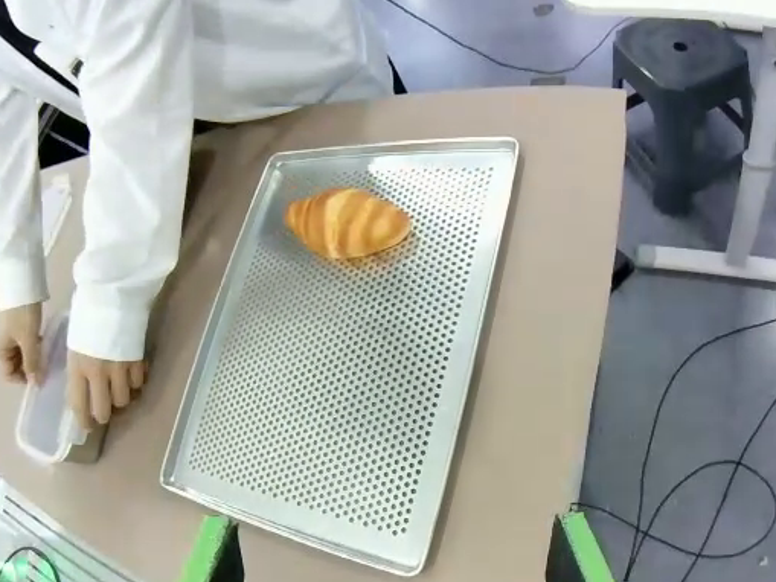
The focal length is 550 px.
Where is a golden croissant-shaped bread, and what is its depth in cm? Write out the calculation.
Location: (342, 223)
Opposite edges: (347, 188), (347, 258)
Size in the image = 258 − 188 = 70 px
Physical size ≈ 6.8 cm
Distance = focal length × physical size ÷ size in the image = 550 × 6.8 ÷ 70 = 53.4 cm
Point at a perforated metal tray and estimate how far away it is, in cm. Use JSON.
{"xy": [322, 409], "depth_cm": 50.1}
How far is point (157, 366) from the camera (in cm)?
61.3
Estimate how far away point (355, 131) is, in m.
0.596
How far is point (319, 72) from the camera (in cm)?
60.1
